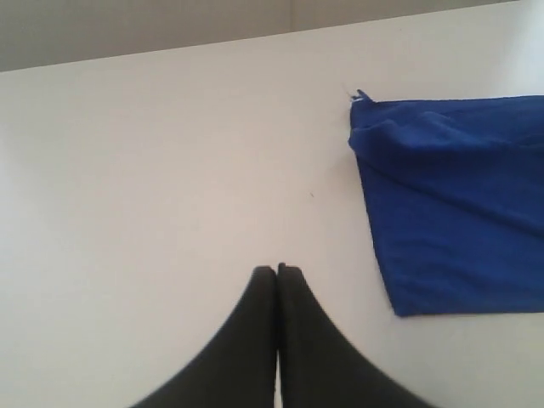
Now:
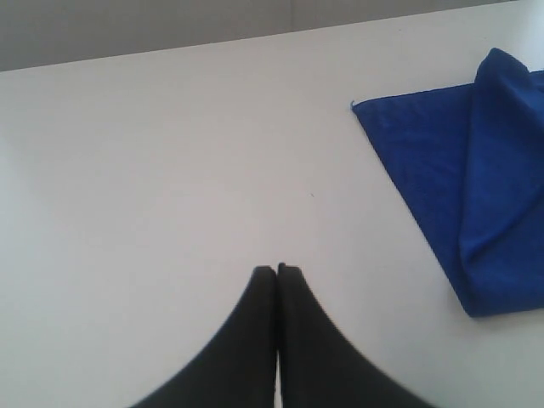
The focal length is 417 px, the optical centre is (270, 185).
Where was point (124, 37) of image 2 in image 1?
[125, 37]
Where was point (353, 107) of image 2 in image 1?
[352, 106]
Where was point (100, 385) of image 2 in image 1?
[98, 383]
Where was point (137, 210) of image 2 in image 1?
[136, 210]
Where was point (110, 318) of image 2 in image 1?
[108, 317]
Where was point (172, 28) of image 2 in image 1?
[173, 28]
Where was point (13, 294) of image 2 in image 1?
[13, 293]
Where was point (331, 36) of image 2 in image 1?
[330, 36]
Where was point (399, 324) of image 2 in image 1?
[395, 325]
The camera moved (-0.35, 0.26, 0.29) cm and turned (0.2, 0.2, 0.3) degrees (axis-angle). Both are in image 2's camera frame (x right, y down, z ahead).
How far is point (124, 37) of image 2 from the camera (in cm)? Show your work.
Match in image 1: (125, 37)
Lens distortion: small
With the camera's turn undone = (125, 37) rotated by (-0.2, -0.2, -0.3) degrees = (123, 39)
Parallax in y = 39 - 37 = 2 px, too small to triangulate
Depth ≈ 71.9 cm
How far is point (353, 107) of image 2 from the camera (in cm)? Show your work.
Match in image 1: (352, 106)
Lens distortion: small
With the camera's turn undone = (352, 106) rotated by (-0.2, -0.2, -0.3) degrees = (350, 107)
Parallax in x = 350 - 353 = -3 px, too small to triangulate
Depth ≈ 53.3 cm
